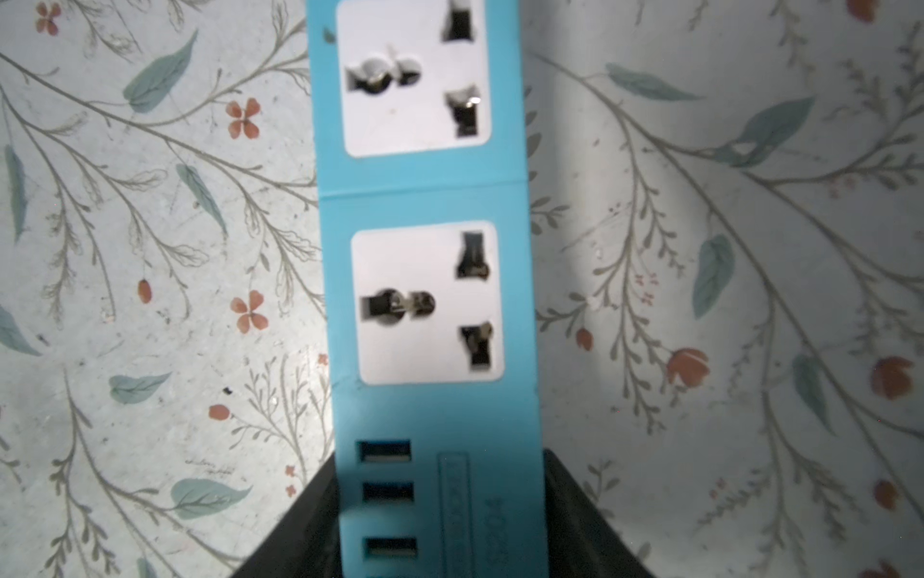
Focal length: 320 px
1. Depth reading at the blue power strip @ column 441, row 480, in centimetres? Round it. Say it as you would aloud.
seven centimetres
